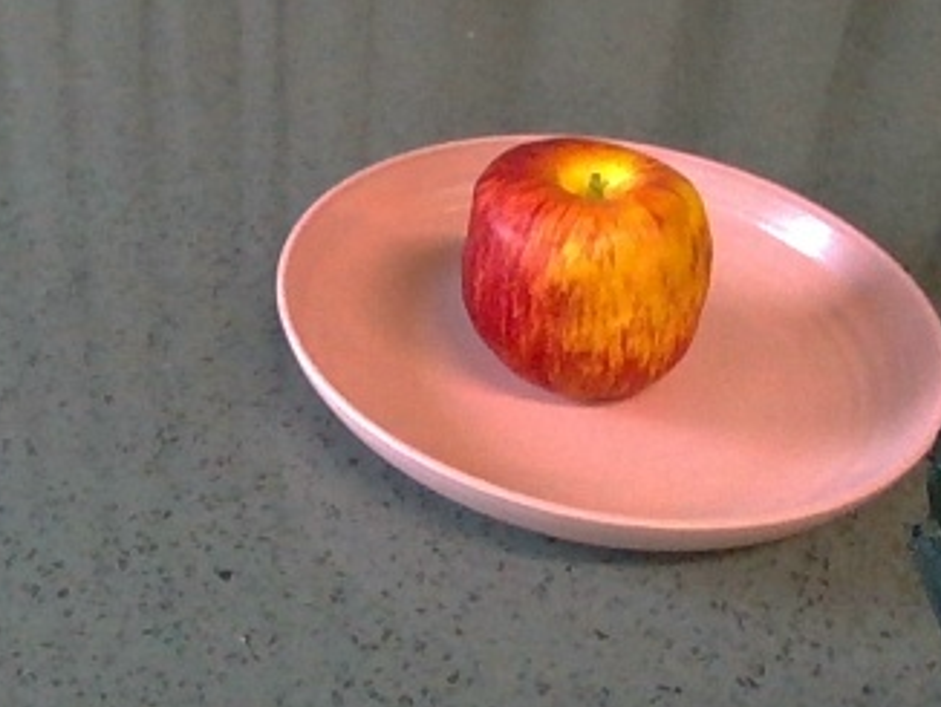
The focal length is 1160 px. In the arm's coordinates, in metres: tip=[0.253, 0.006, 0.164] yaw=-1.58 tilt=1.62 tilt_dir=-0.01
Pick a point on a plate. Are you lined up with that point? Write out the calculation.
Plate: pixel (806, 396)
Going straight down, the gripper lands: below the image
Error right in the image ≈ 0.135 m
Error up in the image ≈ 0.186 m
Image right, in the arm's axes = (cos(yaw), sin(yaw)) = (cos(-1.58), sin(-1.58)) = (-0.009, -1.000)
Image up, in the arm's axes = (-sin(yaw), cos(yaw)) = (1.000, -0.009)
Move = error right × image right + error up × image up = 0.135 × (-0.009, -1.000) + 0.186 × (1.000, -0.009) = (0.185, -0.137) m
Goal = tip + move = (0.253, 0.006) + (0.185, -0.137) = (0.438, -0.131) m
Length of the move = √(0.185² + (-0.137)²) = 0.230 m
Lined up (within 0.02 m)? 0.230 ≥ 0.02, so no
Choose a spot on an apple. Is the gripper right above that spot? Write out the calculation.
Apple: pixel (590, 249)
Going straight down, the gripper lands: below the image
Error right in the image ≈ 0.062 m
Error up in the image ≈ 0.177 m
Image right, in the arm's axes = (cos(yaw), sin(yaw)) = (cos(-1.58), sin(-1.58)) = (-0.009, -1.000)
Image up, in the arm's axes = (-sin(yaw), cos(yaw)) = (1.000, -0.009)
Move = error right × image right + error up × image up = 0.062 × (-0.009, -1.000) + 0.177 × (1.000, -0.009) = (0.176, -0.064) m
Goal = tip + move = (0.253, 0.006) + (0.176, -0.064) = (0.429, -0.058) m
Length of the move = √(0.176² + (-0.064)²) = 0.187 m
Lined up (within 0.02 m)? 0.187 ≥ 0.02, so no
